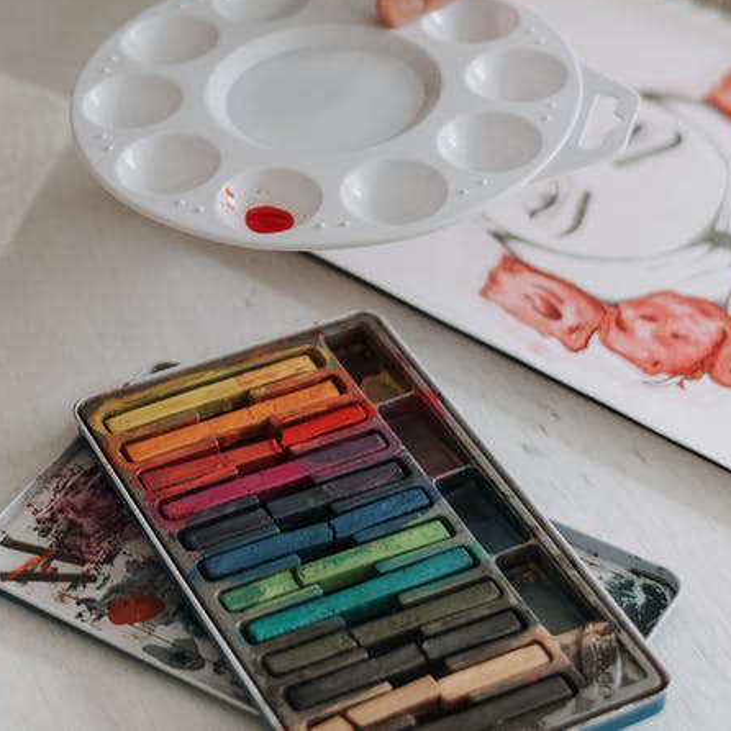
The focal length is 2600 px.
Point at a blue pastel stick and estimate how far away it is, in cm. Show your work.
Pixel: (358, 595)
Opposite edges: (245, 635), (471, 556)
Size in pixels = sqrt((471 - 245)^2 + (635 - 556)^2) = 239 px
Physical size: about 6.8 cm
Depth = focal length * physical size / size in pixels = 2600 * 6.8 / 239 = 74.0 cm
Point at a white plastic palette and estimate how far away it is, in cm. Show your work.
Pixel: (335, 110)
Opposite edges: (76, 113), (633, 105)
Size in pixels = sqrt((633 - 76)^2 + (113 - 105)^2) = 557 px
Physical size: about 18.9 cm
Depth = focal length * physical size / size in pixels = 2600 * 18.9 / 557 = 88.2 cm
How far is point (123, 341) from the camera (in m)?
0.855
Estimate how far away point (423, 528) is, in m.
0.754
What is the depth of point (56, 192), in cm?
91.9
